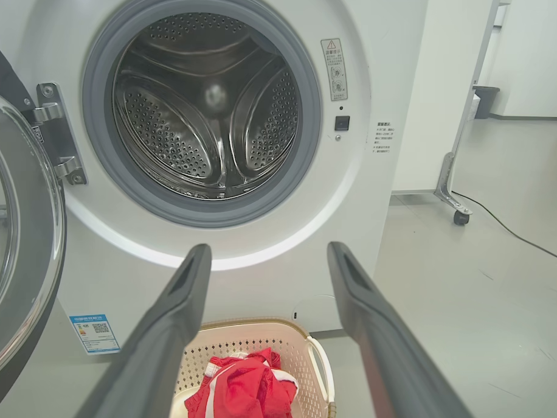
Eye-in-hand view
Query: What is the distance between the camera and the surface at (309, 315)? Tell me briefly.
Result: It's roughly 64.8 centimeters from the lens.
Query: What is the distance between the camera and the surface at (492, 406)? Tell me briefly.
Result: It's roughly 61.1 centimeters from the lens.
Query: What is the distance between the camera and the surface at (170, 17)? Tell me briefly.
Result: It's roughly 38.3 centimeters from the lens.
Query: What is the distance between the camera and the surface at (138, 138)? Tell me briefly.
Result: It's roughly 46.7 centimeters from the lens.
Query: What is the distance between the camera and the surface at (416, 246)? Tell me briefly.
Result: It's roughly 114.7 centimeters from the lens.
